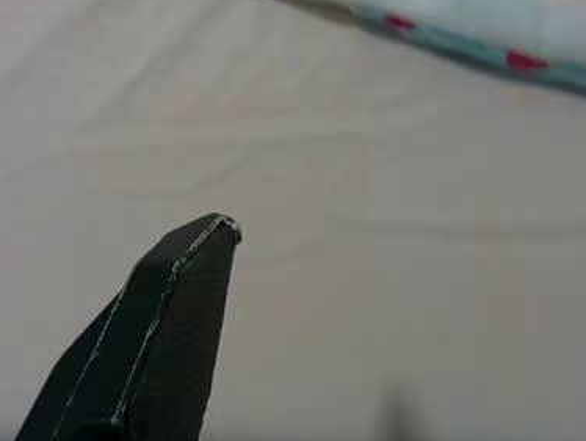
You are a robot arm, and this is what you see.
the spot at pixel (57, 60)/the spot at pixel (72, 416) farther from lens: the spot at pixel (57, 60)
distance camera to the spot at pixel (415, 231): 0.214 metres
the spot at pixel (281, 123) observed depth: 0.232 metres
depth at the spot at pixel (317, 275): 0.218 metres
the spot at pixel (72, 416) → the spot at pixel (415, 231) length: 0.158 metres
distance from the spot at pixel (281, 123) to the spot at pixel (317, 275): 0.057 metres
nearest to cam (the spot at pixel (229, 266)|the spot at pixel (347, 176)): the spot at pixel (229, 266)
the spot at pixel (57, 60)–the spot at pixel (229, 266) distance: 0.179 metres
